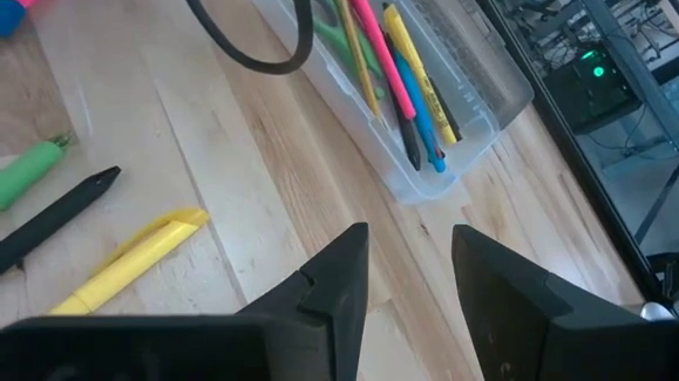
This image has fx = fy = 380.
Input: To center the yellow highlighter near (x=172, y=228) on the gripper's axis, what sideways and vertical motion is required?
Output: 11.0 cm to the left, then 3.4 cm down
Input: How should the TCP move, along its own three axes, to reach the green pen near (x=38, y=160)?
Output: 15.8 cm to the left, then 0.3 cm up, then 6.0 cm forward
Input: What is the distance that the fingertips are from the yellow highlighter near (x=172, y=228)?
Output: 13.3 cm
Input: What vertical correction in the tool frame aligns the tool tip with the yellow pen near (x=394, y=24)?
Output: 6.1 cm up
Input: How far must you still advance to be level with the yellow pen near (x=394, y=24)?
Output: 26.5 cm
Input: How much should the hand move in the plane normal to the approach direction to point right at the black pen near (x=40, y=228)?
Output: 15.0 cm to the left, then 2.0 cm down
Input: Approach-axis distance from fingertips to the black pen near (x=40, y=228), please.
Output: 4.2 cm
